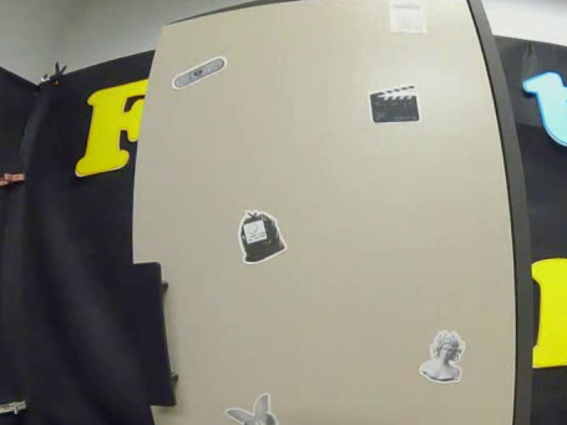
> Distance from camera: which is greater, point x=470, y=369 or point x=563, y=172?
Point x=563, y=172
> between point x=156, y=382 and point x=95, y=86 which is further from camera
Point x=95, y=86
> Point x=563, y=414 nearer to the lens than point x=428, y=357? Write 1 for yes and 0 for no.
0
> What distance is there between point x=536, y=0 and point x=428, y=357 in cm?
Approx. 154.9 cm
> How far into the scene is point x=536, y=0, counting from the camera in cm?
Approx. 109.5 cm
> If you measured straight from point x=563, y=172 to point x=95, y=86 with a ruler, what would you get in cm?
Approx. 148.0 cm
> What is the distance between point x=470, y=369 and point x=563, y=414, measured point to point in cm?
Approx. 84.8 cm
